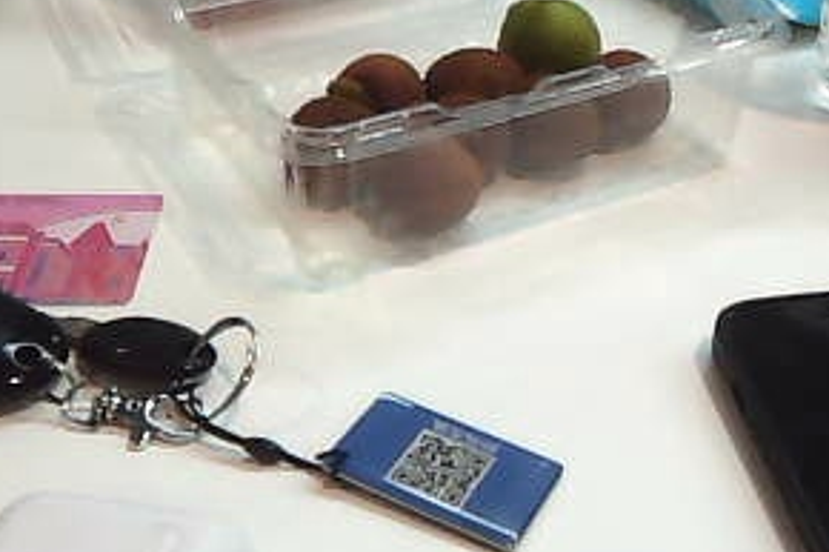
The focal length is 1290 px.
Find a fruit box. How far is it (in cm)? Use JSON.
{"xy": [244, 27], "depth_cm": 48.9}
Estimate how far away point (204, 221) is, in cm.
38.3
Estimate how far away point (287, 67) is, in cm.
46.4
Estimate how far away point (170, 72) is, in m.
0.46
